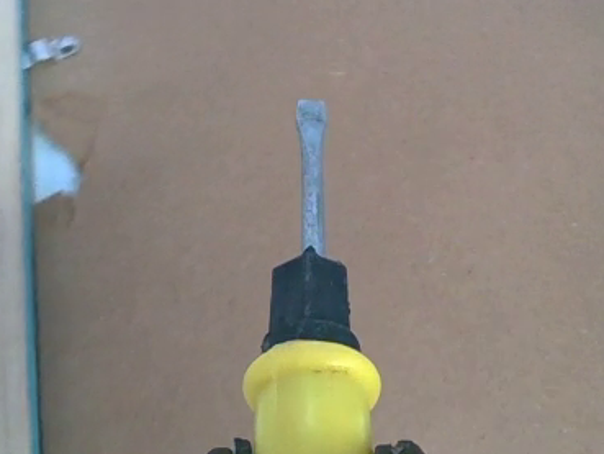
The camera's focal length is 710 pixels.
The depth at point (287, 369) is 9.3 centimetres.
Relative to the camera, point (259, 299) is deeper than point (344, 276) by 10.7 centimetres.
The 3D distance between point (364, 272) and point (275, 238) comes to 3.0 centimetres.
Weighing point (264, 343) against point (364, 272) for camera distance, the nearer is point (264, 343).
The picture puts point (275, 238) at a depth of 22.6 centimetres.
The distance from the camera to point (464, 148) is 25.5 centimetres.
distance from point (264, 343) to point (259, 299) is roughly 11.6 centimetres
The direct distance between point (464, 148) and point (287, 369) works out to 17.9 centimetres.
